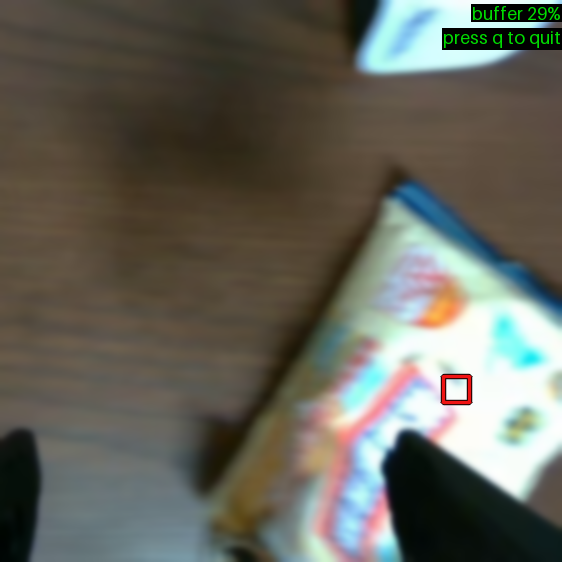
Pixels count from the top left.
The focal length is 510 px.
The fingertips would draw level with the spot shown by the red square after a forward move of 0.10 metres.
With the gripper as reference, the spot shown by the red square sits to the right.
